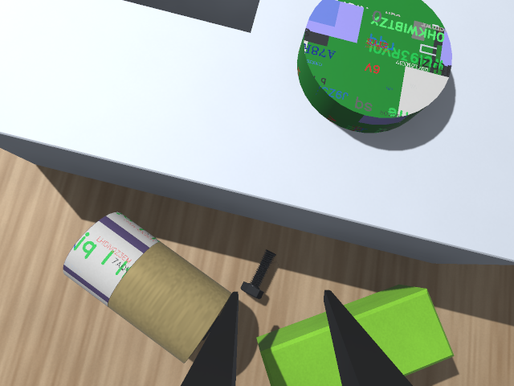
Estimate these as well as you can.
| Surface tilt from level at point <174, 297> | 15° |
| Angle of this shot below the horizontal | 78° |
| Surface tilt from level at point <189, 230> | 0° |
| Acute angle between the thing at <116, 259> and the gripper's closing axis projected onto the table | 36° |
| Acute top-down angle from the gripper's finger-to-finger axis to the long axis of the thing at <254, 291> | 62° |
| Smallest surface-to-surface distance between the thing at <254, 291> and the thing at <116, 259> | 7 mm |
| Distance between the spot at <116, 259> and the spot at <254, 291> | 61 mm |
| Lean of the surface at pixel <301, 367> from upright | 90° |
